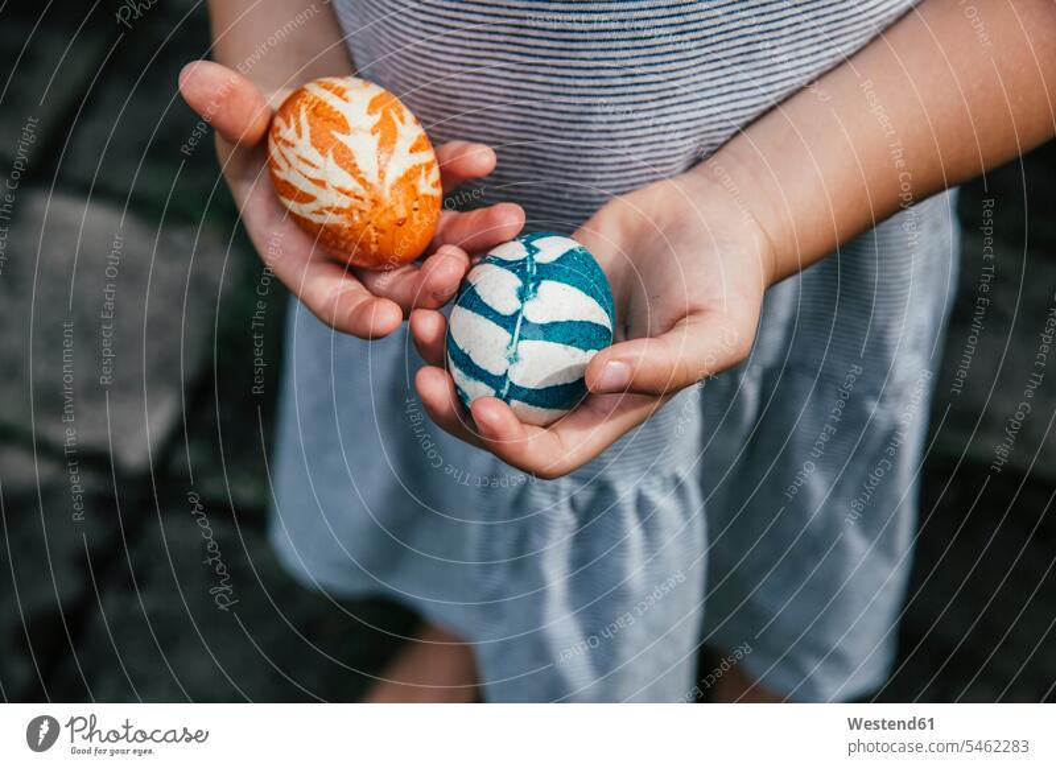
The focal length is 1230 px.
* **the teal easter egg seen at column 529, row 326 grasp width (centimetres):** 4.7
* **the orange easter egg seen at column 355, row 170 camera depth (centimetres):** 33.6
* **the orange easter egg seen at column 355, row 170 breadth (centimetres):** 4.3
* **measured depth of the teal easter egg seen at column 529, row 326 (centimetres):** 32.6
